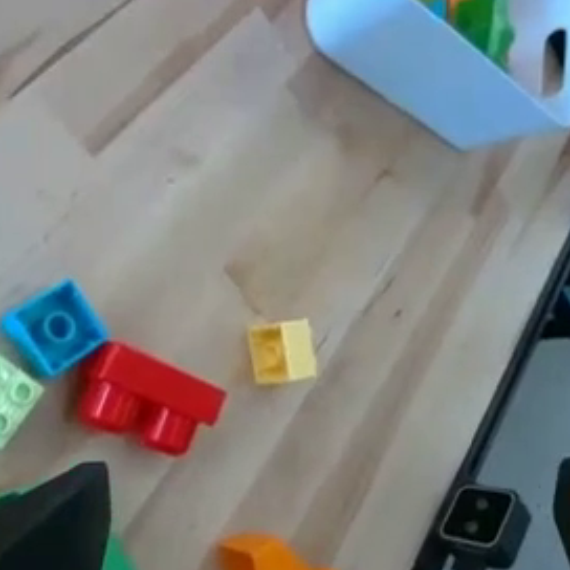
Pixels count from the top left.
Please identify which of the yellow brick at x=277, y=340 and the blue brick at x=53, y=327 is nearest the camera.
the blue brick

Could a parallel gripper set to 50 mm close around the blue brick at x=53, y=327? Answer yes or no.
yes

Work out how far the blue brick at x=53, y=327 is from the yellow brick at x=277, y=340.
123 mm

